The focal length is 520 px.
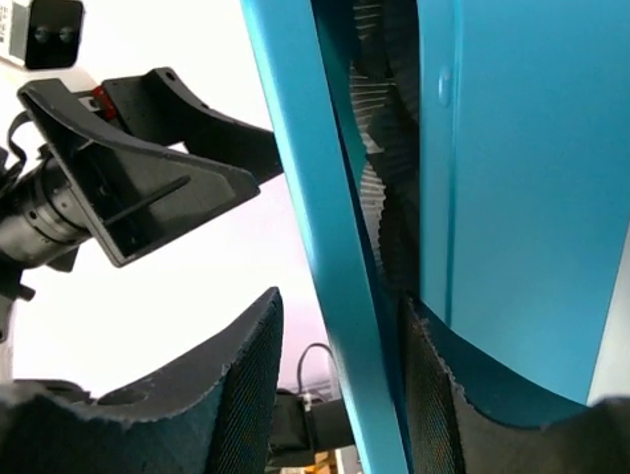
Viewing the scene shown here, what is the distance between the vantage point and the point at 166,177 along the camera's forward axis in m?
0.266

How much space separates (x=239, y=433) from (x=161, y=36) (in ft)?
2.409

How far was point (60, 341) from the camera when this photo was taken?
3.066 ft

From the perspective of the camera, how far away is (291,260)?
0.940 m

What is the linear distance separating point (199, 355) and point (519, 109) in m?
0.086

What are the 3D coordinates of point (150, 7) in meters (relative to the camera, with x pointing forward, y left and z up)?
(0.701, 0.218, 0.306)

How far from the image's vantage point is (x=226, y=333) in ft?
0.338

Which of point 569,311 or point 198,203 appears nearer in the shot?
point 569,311

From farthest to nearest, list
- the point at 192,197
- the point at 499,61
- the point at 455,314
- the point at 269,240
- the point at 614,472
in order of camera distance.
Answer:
the point at 269,240 > the point at 192,197 > the point at 455,314 > the point at 499,61 > the point at 614,472

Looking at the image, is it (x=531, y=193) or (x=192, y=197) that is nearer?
(x=531, y=193)

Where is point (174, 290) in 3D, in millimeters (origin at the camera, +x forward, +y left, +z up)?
(926, 244, -93)

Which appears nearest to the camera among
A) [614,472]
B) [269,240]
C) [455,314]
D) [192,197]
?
[614,472]

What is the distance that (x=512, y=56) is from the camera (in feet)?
0.357

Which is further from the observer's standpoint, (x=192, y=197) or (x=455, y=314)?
(x=192, y=197)

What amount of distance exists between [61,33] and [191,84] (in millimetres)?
462

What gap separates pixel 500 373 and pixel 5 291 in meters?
0.368

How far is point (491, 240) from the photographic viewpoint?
129mm

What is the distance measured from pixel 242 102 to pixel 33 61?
1.634 feet

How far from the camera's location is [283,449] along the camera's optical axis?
0.653 meters

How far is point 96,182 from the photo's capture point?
275 millimetres

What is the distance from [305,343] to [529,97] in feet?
3.133

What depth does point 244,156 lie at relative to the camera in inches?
13.61

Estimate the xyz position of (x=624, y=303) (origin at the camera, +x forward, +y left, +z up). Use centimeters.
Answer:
(14.2, -8.8, -1.9)
